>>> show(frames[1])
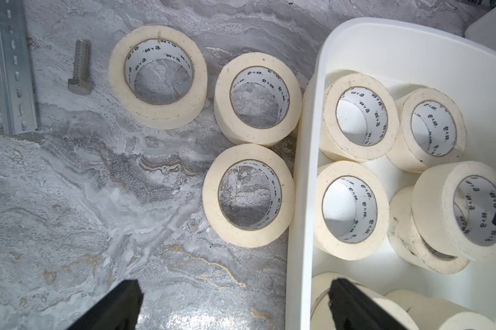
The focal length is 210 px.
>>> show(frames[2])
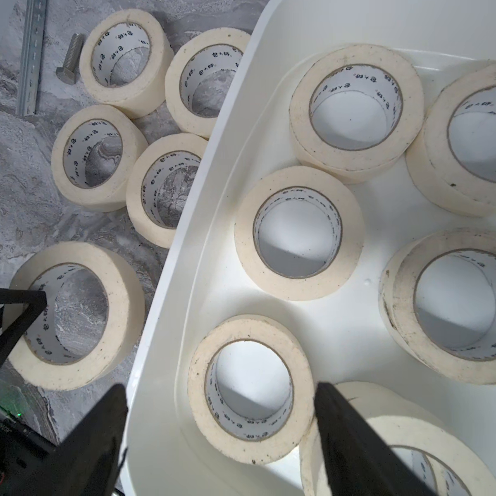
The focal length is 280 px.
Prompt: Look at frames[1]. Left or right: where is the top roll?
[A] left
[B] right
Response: [A] left

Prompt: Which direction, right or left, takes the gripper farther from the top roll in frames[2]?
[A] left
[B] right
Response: [B] right

